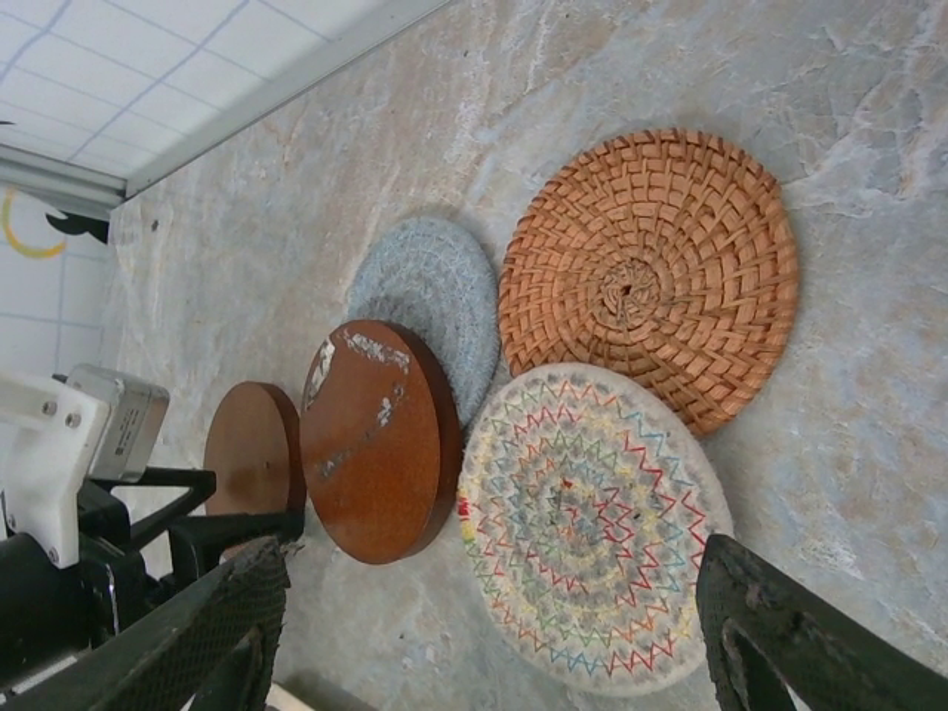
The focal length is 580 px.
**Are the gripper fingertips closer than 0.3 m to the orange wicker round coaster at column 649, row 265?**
Yes.

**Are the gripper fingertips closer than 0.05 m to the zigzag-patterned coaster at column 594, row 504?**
No.

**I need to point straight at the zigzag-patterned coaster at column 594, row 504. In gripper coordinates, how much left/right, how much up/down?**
Right: 0.034 m, then down: 0.052 m.

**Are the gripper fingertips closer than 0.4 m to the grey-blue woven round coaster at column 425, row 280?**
Yes.

